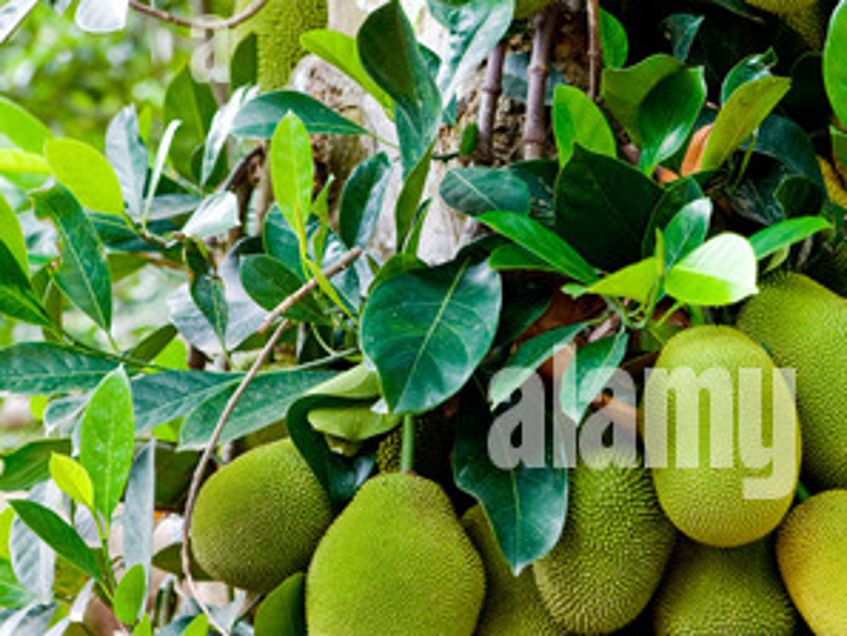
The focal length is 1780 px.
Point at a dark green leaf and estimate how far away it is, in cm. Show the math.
Position in the image: (429, 332)
Opposite edges: (386, 397), (474, 263)
Apparent size = √((474 − 386)² + (397 − 263)²) = 160 px
Real size ≈ 12.9 cm
Depth = focal length × real size / apparent size = 1780 × 12.9 / 160 = 143.5 cm
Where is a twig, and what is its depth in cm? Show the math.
Position in the image: (232, 409)
Opposite edges: (183, 580), (352, 249)
Apparent size = √((352 − 183)² + (580 − 249)²) = 372 px
Real size ≈ 31.2 cm
Depth = focal length × real size / apparent size = 1780 × 31.2 / 372 = 149.3 cm
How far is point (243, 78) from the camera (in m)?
1.92
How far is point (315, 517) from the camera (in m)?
1.55
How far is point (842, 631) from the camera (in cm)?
147.6
